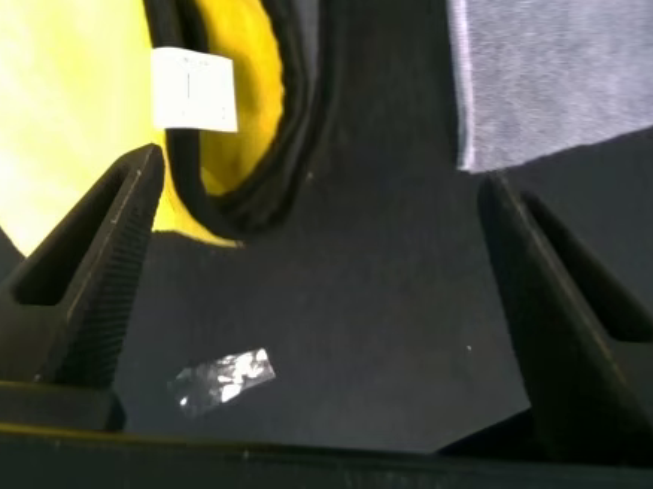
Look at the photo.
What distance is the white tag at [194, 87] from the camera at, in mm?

About 143 millimeters.

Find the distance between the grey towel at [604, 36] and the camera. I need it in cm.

That's 22.8 centimeters.

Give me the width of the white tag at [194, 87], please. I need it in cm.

The white tag at [194, 87]: about 2.5 centimeters.

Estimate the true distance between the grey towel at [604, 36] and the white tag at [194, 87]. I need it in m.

They're about 0.207 meters apart.

